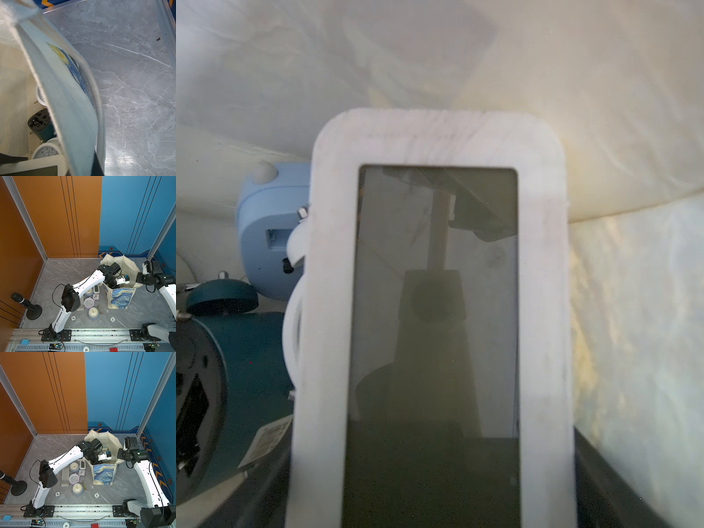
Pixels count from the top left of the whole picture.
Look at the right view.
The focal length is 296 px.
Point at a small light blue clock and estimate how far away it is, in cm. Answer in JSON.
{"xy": [269, 228], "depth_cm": 15.9}
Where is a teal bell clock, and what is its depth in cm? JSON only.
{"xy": [217, 388], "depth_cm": 13.4}
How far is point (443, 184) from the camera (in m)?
0.077
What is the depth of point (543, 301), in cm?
7.5
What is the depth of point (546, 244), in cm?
7.5
